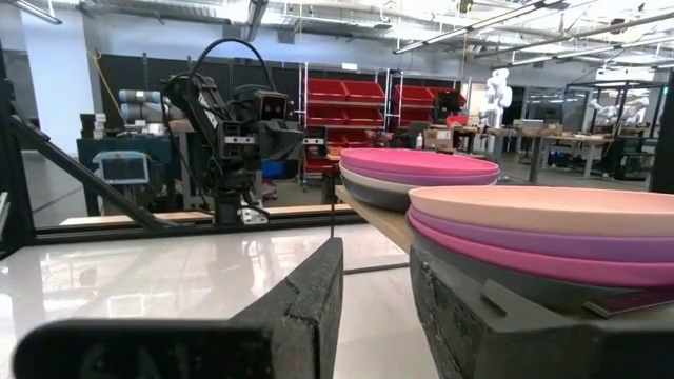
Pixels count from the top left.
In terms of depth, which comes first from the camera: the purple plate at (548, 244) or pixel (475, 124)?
the purple plate at (548, 244)
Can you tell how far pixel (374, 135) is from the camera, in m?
around 3.502 m
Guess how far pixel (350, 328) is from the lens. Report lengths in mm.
around 409 mm
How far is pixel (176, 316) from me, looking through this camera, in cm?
around 41.7 cm
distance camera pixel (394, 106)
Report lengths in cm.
around 408.3 cm
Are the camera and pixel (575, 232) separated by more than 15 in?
no
